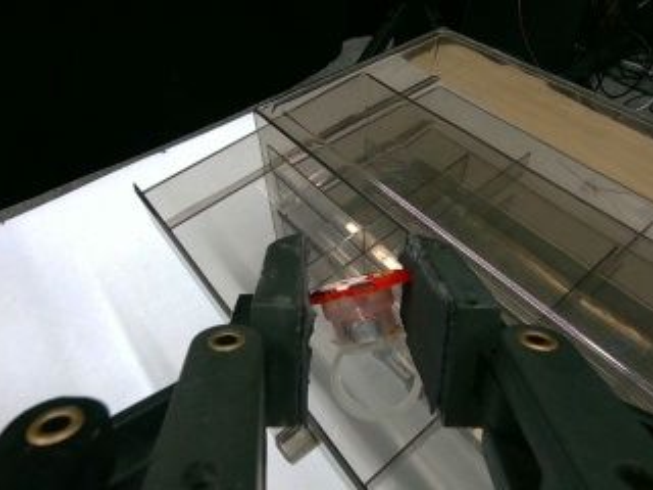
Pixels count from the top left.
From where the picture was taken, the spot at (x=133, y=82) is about 98.9 centimetres away.
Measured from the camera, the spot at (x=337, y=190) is 19.3 centimetres away.
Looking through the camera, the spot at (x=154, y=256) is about 29.5 centimetres away.
